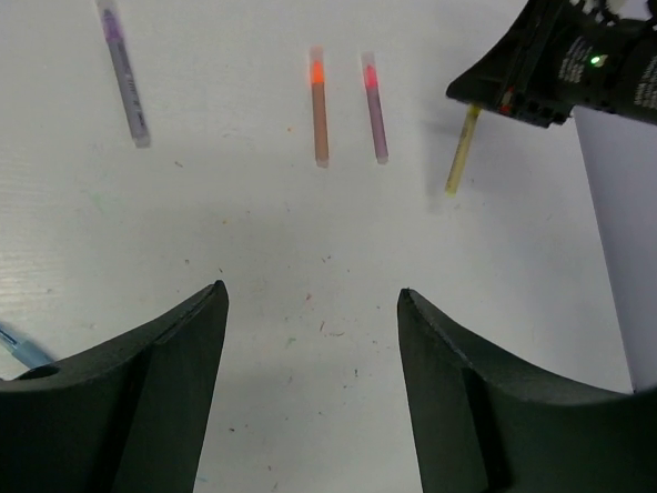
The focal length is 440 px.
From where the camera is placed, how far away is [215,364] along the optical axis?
0.440ft

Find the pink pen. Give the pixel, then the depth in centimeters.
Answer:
[374,103], 44.4 centimeters

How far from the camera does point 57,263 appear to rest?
0.912 ft

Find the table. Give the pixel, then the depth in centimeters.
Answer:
(310, 231), 38.1 centimeters

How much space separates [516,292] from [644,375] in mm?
318

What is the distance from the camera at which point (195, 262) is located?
1.065 feet

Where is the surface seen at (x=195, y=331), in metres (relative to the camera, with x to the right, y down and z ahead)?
(-0.035, 0.022, 0.114)

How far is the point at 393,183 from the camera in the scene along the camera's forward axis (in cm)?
44.4

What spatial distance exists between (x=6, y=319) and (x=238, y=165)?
0.190 m

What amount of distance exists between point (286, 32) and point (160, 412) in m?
0.399

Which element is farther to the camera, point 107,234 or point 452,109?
point 452,109

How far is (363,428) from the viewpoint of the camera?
1.216 feet

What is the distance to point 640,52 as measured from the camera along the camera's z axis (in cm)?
26.9

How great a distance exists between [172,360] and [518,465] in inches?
2.87

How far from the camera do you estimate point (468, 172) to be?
51.1cm

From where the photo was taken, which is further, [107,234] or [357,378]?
[357,378]

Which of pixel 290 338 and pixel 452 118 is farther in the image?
pixel 452 118

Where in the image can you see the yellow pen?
(460, 153)

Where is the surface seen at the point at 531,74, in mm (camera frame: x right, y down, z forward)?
(153, -129, 323)

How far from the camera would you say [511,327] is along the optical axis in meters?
0.496
